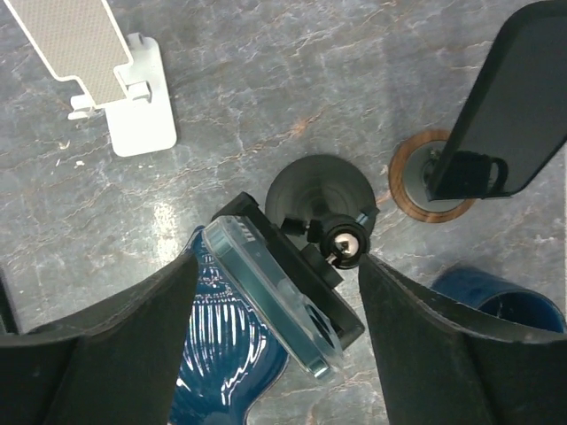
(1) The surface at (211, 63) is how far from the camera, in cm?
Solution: About 35 centimetres.
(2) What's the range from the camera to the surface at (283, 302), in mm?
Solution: About 124 millimetres.
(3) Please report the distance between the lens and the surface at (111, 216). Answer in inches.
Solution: About 14 inches.
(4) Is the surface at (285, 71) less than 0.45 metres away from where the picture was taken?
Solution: Yes.
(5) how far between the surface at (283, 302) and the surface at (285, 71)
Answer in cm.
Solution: About 28 centimetres.
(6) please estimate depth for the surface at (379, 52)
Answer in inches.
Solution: About 13 inches.
